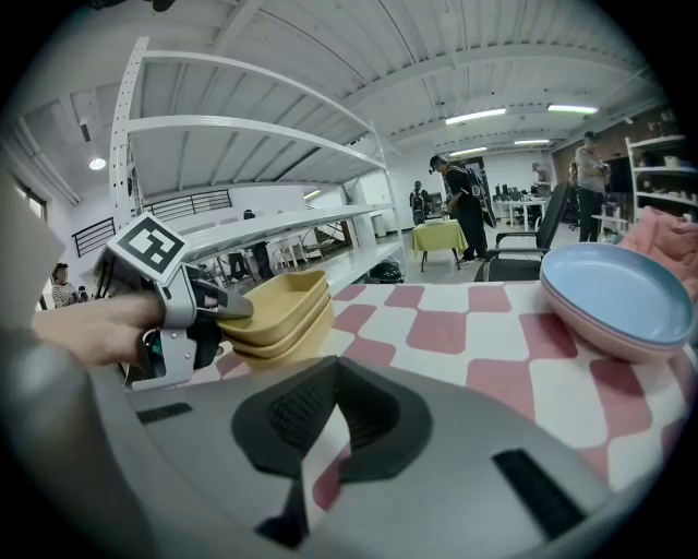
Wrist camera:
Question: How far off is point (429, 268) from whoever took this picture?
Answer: 234.5 centimeters.

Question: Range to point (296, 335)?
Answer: 18.3 centimeters.

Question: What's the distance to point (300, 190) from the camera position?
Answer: 352.2 centimeters.

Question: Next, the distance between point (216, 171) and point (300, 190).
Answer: 318.6 centimeters.

